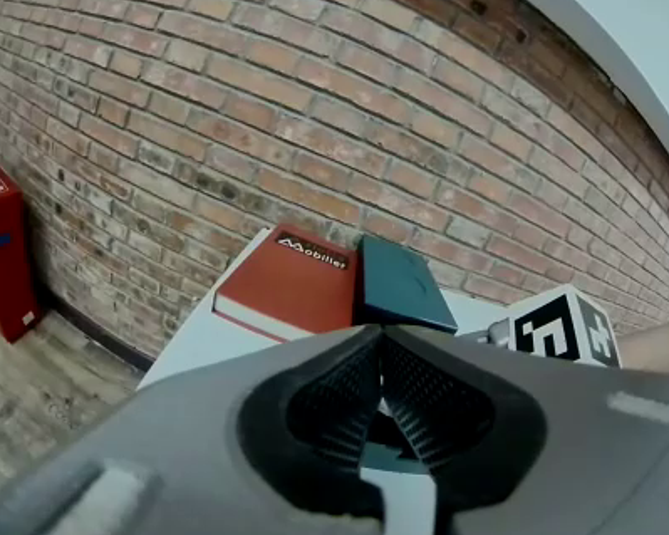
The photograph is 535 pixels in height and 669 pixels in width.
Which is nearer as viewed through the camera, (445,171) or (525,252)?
(445,171)

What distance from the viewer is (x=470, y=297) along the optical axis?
622 millimetres

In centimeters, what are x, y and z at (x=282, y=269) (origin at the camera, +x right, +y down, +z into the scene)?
(-7.7, 0.4, 38.4)

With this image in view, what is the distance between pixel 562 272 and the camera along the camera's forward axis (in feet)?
1.90

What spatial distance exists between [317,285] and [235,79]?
429mm

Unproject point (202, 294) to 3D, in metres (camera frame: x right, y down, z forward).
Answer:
(-0.350, 0.080, 0.665)

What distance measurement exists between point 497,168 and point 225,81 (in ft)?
2.01

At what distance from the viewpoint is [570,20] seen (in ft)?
0.67

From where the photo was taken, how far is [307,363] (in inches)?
3.26

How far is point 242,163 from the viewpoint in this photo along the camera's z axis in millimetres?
489

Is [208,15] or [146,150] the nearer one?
[208,15]

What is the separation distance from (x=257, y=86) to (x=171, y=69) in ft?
0.69

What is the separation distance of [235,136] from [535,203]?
0.71 m

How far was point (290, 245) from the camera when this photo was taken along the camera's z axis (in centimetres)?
44.7

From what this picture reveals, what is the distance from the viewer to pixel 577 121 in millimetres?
372

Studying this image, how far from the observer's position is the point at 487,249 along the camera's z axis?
0.55m

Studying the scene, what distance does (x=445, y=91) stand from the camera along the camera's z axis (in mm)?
386

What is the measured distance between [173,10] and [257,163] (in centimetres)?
40.5

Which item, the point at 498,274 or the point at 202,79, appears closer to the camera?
the point at 202,79

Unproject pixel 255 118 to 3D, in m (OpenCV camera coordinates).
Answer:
(-0.167, -0.287, 0.442)

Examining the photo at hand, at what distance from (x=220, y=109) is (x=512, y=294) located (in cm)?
85.5
